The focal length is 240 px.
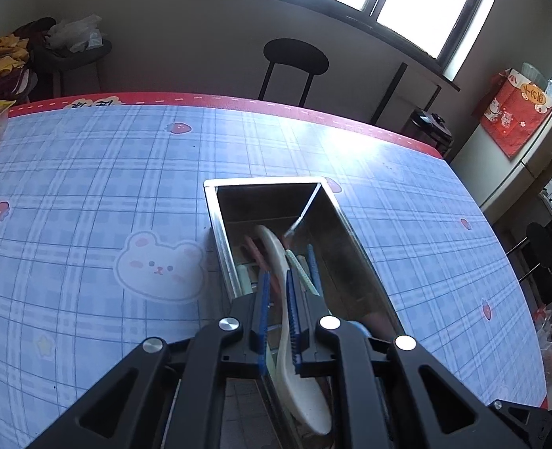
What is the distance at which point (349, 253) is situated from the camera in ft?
0.55

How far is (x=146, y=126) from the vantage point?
23.6 cm

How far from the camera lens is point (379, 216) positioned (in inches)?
10.01

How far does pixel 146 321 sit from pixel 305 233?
0.14 meters

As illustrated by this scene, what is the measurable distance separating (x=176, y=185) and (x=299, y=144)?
0.16 metres

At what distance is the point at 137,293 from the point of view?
13.7 cm

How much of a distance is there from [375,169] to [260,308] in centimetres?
29.2

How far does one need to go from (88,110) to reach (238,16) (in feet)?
2.64

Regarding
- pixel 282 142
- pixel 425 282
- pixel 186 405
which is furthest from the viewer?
pixel 282 142

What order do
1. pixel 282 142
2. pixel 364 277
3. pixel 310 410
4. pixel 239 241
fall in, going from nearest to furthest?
pixel 310 410 → pixel 364 277 → pixel 239 241 → pixel 282 142

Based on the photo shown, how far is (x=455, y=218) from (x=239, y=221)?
0.34 meters

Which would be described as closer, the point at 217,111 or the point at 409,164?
the point at 217,111

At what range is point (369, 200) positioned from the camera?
10.47 inches

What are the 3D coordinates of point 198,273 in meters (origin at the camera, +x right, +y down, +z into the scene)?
(-0.053, 0.034, 0.160)

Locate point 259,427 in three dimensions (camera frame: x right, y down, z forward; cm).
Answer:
(-1.0, 12.1, 10.8)

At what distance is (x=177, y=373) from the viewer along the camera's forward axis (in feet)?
0.21

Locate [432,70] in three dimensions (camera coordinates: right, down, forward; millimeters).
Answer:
(902, -880, 979)

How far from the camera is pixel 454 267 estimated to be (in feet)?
0.80

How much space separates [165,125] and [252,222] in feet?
0.54

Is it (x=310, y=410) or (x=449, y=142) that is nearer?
(x=310, y=410)

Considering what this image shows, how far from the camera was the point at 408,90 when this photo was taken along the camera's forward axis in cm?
109.0

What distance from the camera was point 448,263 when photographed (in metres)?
0.24

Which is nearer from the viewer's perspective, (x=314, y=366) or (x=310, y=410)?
(x=314, y=366)
